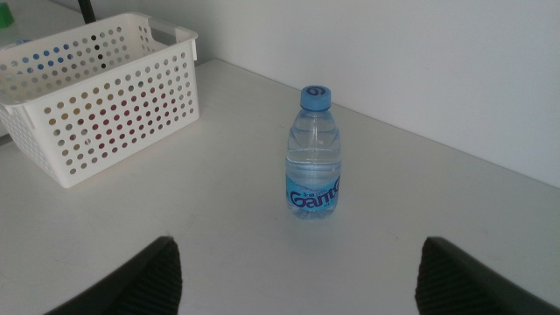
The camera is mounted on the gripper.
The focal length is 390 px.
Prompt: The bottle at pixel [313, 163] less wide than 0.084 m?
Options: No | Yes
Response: Yes

